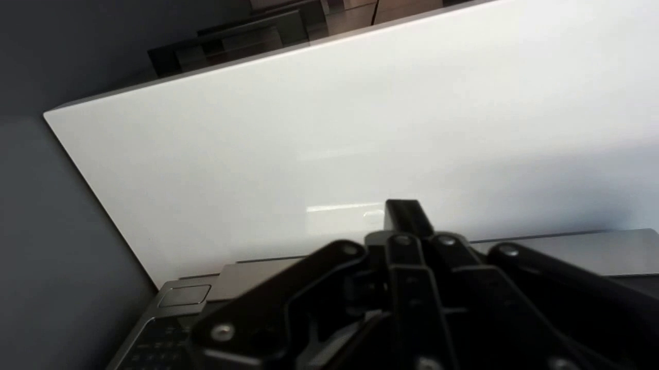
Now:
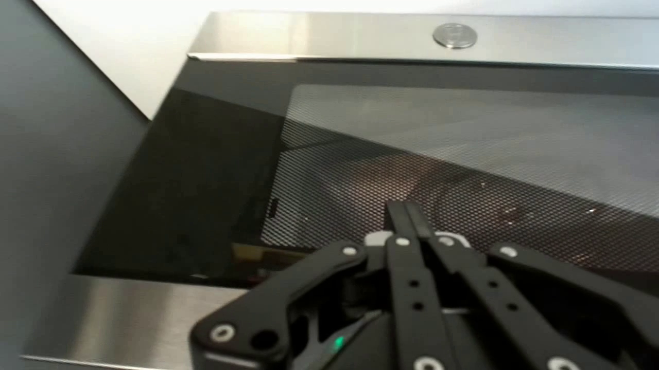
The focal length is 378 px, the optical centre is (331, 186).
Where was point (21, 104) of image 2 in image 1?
[36, 235]
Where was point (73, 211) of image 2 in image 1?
[46, 332]
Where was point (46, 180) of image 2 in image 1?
[33, 300]
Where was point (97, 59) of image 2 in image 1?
[106, 204]
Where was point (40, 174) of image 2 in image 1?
[30, 295]
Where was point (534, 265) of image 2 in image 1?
on the gripper
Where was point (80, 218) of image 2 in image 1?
[50, 339]
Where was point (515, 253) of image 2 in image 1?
on the gripper
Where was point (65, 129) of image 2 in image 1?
[63, 258]
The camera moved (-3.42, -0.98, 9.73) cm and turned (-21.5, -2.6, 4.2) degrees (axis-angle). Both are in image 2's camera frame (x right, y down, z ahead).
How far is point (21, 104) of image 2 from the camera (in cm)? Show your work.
Same point in image 1: (36, 235)
Lens distortion: small
Corrected for the turn = (36, 235) rotated by (21.5, 2.6, -4.2) degrees = (59, 113)
Disparity in x = 59 − 21 = 38 px
Pixels from centre = 59 − 331 = -272 px
Depth = (focal length × move right − pixels from centre × move ahead) / disparity = (378 × (-3.42) − (-272) × 9.73) / 38 = (-1292.76 − (-2646.56)) / 38 = 1353.8 / 38 = 35.6 cm
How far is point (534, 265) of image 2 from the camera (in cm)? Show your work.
Same point in image 1: it moves with the camera, so can't triangulate
Depth by eye ≈ 11.2 cm
